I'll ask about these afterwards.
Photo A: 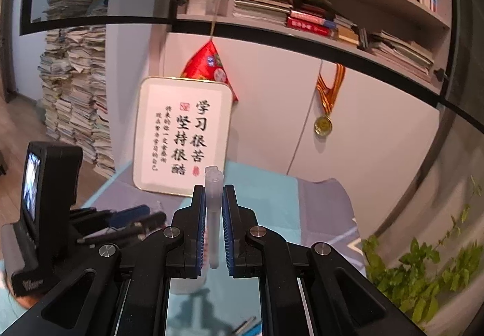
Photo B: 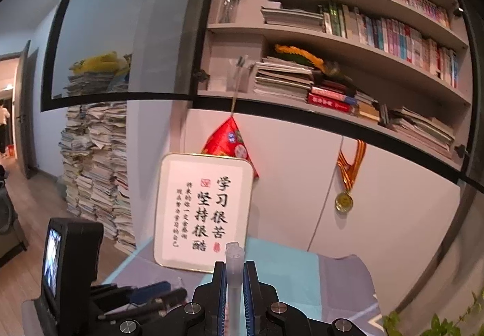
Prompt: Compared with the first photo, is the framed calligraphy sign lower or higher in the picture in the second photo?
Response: lower

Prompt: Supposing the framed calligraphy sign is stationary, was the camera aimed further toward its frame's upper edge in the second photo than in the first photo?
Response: yes

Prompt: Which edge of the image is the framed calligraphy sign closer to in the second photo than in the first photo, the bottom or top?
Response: bottom

